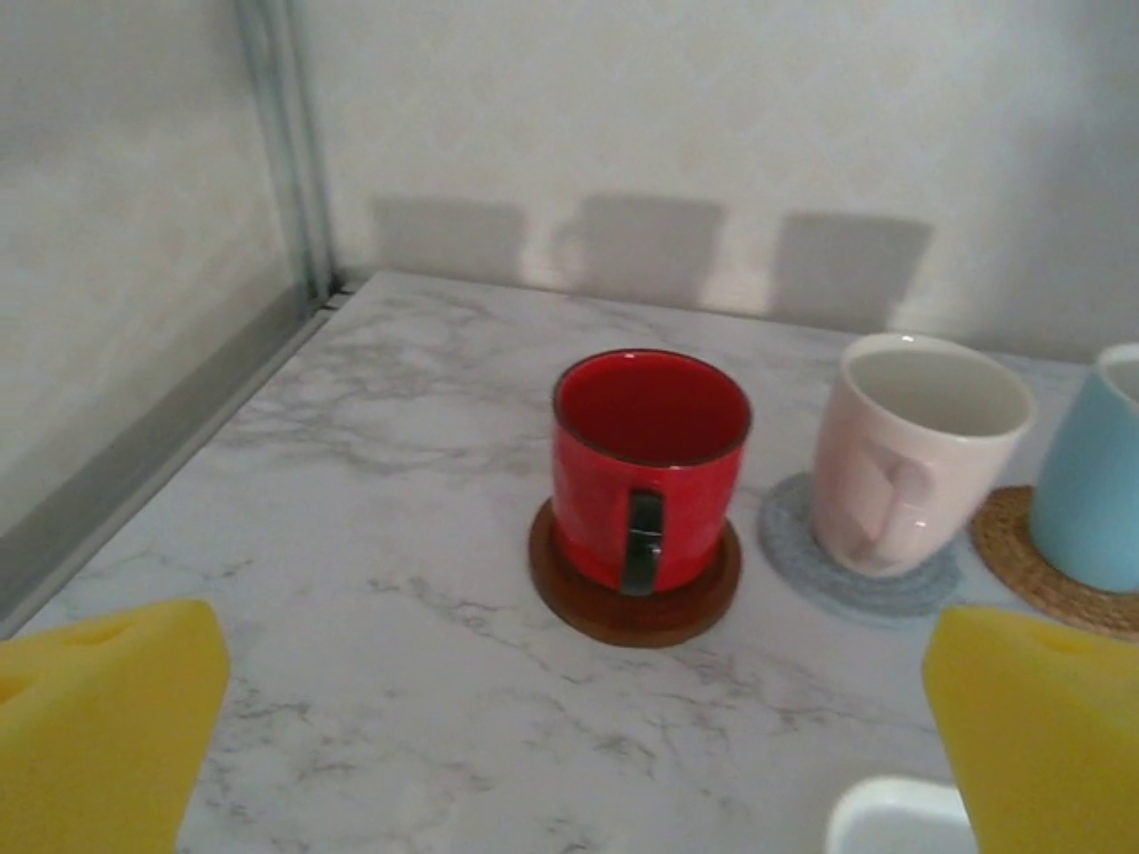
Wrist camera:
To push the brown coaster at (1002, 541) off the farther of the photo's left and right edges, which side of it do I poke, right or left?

Right.

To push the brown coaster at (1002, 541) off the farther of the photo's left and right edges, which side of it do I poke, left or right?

Right.

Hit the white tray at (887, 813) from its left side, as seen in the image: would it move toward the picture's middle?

No.

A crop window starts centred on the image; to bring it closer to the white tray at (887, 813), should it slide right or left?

Right.

